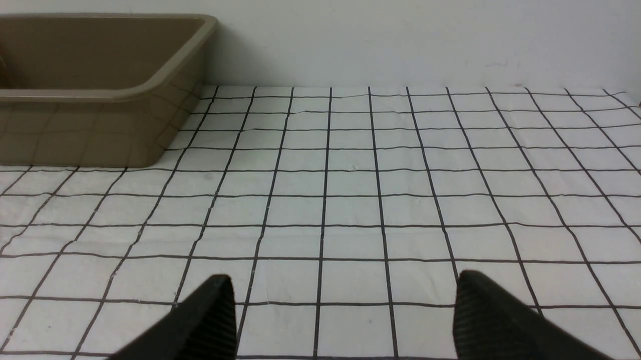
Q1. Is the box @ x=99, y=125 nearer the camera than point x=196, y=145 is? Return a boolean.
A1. true

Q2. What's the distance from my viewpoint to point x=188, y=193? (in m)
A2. 0.405 m

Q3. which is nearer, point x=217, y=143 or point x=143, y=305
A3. point x=143, y=305

